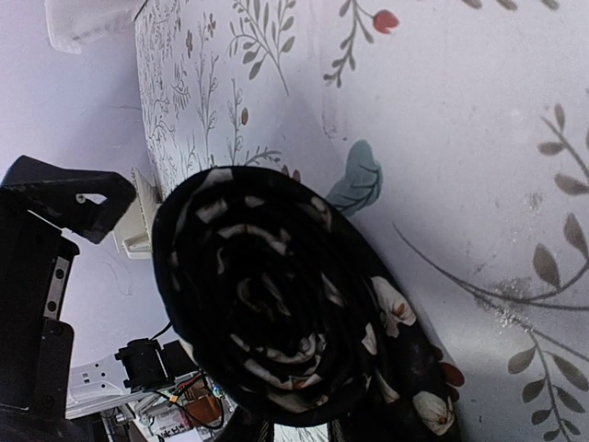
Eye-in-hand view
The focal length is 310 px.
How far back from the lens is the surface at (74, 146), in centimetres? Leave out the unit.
48.8

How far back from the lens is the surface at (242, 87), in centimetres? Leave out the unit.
11.2

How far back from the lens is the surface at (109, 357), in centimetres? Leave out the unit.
40.7

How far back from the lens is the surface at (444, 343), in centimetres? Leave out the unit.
5.8

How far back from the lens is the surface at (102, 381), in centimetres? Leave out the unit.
37.7

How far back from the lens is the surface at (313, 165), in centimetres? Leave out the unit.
8.5

